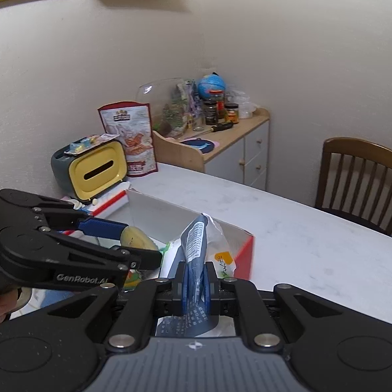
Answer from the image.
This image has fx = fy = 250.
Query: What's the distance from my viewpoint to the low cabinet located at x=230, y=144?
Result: 86.5 centimeters
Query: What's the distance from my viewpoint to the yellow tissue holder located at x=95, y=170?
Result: 63.0 centimeters
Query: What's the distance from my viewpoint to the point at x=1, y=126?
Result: 50.1 centimeters
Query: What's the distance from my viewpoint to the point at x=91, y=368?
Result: 4.1 centimeters
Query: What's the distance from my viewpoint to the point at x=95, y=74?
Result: 69.8 centimeters
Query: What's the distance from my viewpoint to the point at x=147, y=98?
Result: 81.3 centimeters
